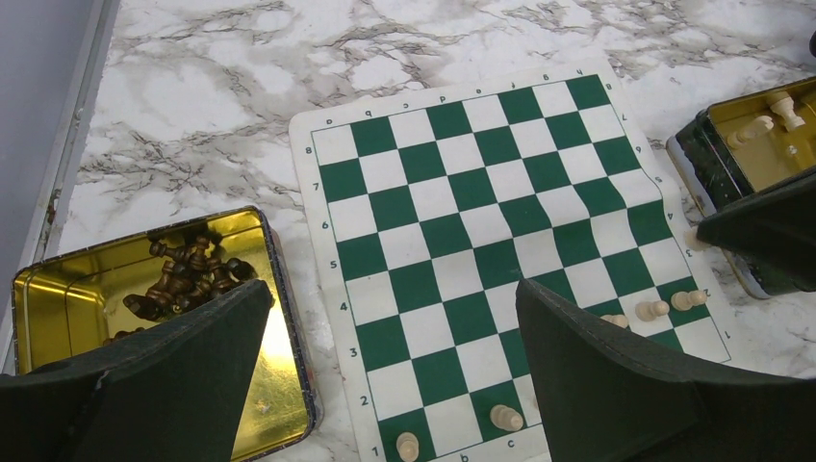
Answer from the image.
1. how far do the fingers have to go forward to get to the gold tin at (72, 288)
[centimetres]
Still 9.4 centimetres.
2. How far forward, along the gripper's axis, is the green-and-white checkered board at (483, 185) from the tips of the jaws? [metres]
Roughly 0.198 metres.
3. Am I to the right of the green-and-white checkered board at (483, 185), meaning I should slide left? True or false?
false
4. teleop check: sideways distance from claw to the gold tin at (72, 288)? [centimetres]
25.3 centimetres to the left to line up with the gold tin at (72, 288).
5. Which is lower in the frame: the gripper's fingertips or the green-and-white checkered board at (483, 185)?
In the frame, the gripper's fingertips appear lower than the green-and-white checkered board at (483, 185).
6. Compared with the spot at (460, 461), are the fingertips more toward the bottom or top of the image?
The fingertips are closer to the top edge than the spot at (460, 461).
